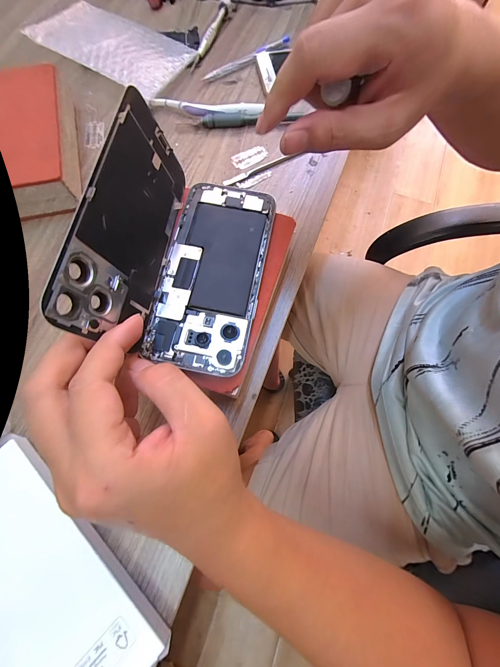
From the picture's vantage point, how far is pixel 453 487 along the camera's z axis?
29.2cm

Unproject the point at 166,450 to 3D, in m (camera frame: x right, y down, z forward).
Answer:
(-0.043, 0.059, 0.137)

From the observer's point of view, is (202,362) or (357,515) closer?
(202,362)

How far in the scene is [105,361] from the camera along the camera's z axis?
142 mm

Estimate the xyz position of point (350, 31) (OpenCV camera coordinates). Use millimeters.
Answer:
(50, -152, 135)

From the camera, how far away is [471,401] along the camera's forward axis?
22.3cm

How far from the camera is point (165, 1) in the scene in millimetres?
392

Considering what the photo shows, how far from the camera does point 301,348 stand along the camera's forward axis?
493 mm

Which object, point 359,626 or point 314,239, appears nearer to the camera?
point 359,626

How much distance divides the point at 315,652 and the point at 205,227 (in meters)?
0.31

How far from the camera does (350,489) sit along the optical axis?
346 mm

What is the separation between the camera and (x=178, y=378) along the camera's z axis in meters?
0.15

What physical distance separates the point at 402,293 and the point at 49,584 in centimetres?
49.0

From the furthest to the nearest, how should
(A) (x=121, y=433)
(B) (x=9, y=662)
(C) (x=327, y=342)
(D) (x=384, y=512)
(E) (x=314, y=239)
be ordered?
(C) (x=327, y=342)
(D) (x=384, y=512)
(E) (x=314, y=239)
(B) (x=9, y=662)
(A) (x=121, y=433)

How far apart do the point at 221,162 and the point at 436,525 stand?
1.581 ft

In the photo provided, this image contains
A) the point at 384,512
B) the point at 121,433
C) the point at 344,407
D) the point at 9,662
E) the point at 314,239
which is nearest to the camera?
the point at 121,433

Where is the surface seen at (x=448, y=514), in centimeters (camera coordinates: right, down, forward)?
(23.1, 21.0, 31.3)

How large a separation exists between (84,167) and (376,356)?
17.16 inches

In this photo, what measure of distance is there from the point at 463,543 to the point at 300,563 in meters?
0.29

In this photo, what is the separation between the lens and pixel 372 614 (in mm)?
179

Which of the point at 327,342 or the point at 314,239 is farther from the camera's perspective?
the point at 327,342

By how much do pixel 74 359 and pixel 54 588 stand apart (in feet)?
0.53

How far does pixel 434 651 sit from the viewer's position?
0.584 feet
